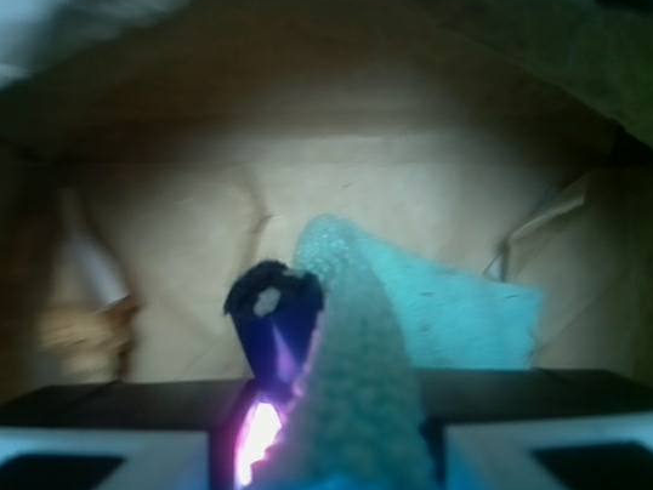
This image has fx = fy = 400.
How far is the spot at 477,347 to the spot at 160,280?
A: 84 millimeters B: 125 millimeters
B
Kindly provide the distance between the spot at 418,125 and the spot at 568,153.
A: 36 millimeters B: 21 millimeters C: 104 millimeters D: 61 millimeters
D
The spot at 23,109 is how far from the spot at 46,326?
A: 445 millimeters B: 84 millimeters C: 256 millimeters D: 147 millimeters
B
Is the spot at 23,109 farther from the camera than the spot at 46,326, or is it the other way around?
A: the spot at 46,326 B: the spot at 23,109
A
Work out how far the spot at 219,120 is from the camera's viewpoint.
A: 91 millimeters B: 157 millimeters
B
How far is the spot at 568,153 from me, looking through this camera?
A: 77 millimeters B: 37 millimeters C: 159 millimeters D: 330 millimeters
C
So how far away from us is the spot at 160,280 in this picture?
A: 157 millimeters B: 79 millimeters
A
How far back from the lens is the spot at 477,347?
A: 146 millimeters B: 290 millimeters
A
